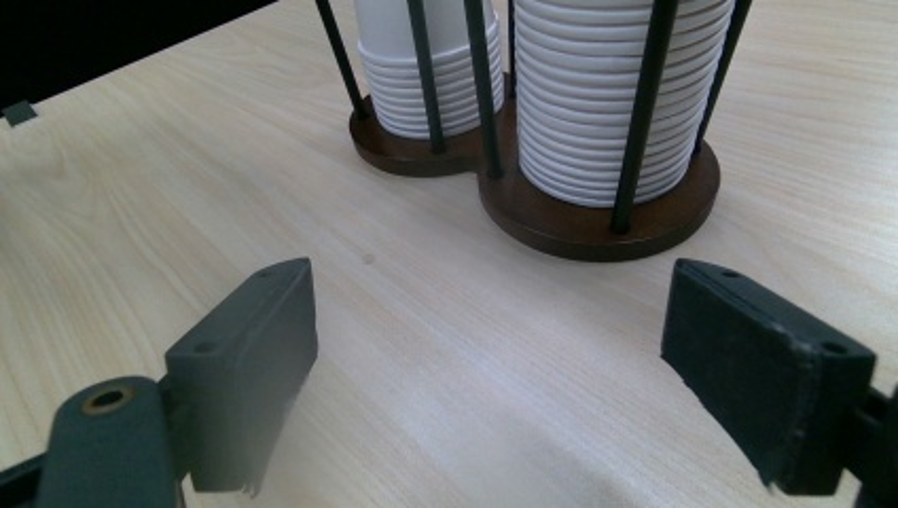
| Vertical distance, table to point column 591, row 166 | 3.3 centimetres |
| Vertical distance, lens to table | 14.6 centimetres |
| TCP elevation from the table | 6.0 centimetres |
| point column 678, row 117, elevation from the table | 4.8 centimetres |
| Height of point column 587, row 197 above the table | 1.8 centimetres |
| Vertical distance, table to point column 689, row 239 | 0.0 centimetres |
